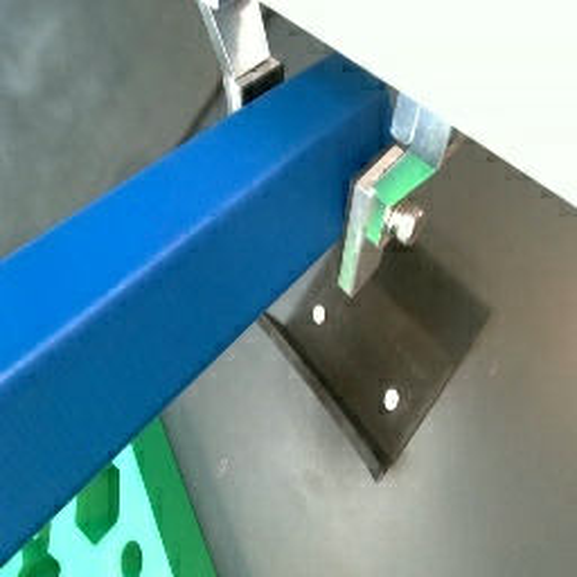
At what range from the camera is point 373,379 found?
0.272 m

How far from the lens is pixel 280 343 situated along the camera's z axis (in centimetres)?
24.8

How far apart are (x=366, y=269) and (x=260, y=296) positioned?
1.80 inches

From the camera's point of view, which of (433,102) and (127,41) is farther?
(127,41)

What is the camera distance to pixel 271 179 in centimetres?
10.7

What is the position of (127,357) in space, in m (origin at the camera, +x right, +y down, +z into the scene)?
(-0.040, 0.013, 0.092)

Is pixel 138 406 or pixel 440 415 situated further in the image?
pixel 440 415

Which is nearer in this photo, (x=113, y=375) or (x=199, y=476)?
(x=113, y=375)

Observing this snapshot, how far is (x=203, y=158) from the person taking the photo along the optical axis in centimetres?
11.0

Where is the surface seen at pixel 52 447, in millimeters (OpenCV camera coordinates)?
(-56, 29, 86)

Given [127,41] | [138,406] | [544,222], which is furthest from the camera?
[127,41]

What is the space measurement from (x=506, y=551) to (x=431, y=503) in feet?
0.154

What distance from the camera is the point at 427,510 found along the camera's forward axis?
248mm

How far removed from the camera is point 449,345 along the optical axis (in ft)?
0.830

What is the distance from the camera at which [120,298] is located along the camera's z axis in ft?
0.282

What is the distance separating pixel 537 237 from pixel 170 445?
0.334 metres

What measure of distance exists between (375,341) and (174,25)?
0.318 metres

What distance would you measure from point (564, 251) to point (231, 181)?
26.1 cm

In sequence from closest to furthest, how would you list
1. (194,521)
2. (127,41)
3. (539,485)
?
(539,485) → (194,521) → (127,41)

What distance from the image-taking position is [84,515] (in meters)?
0.303

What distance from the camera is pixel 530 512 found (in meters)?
0.227

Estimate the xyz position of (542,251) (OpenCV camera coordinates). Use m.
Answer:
(0.190, -0.022, 0.255)
